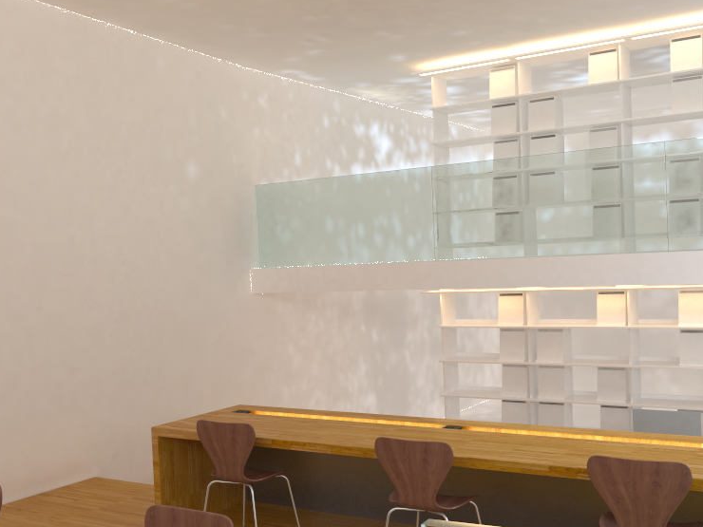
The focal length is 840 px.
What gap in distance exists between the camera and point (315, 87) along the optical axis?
8.69 meters

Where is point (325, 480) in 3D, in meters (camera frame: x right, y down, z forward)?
(-0.16, 1.30, 4.99)

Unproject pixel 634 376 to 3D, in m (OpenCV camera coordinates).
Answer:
(2.42, 0.97, 7.13)

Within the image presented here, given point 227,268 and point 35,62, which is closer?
point 35,62

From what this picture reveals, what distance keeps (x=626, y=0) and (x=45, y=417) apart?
5.08 meters

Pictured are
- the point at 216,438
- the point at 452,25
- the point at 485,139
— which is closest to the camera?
the point at 216,438

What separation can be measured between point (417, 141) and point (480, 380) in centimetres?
357

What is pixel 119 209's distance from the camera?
6.44m

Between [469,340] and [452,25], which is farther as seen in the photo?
[469,340]

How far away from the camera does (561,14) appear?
644 centimetres

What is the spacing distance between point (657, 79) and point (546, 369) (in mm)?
2666

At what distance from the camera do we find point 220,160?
7425 millimetres

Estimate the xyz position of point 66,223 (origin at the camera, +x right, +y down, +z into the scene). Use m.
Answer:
(-2.02, -0.28, 6.04)

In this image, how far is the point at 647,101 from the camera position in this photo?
10301 mm

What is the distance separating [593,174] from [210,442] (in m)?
3.41

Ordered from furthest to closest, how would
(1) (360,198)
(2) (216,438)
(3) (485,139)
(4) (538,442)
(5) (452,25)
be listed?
1. (3) (485,139)
2. (1) (360,198)
3. (5) (452,25)
4. (2) (216,438)
5. (4) (538,442)

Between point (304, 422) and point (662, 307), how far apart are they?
756cm

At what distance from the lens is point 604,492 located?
3219 mm

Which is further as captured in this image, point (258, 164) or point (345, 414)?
point (258, 164)

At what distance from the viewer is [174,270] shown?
690 centimetres

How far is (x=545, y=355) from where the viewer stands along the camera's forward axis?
24.6 ft

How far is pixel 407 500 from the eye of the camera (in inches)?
147

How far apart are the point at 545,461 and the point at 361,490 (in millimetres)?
1605
